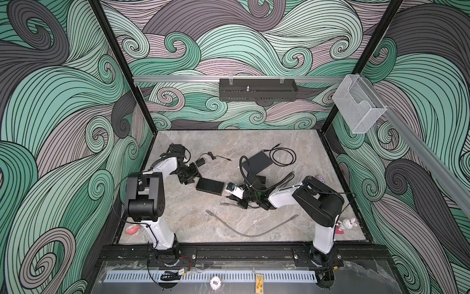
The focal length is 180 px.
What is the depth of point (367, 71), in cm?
90.5
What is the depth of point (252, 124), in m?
1.265
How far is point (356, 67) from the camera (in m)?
0.939
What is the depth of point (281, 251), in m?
0.774
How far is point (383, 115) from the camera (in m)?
0.766
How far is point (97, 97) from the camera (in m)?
0.759
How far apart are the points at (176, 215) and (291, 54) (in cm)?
99.2
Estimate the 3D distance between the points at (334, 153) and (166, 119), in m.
1.157
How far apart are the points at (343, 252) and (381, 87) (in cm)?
75.3
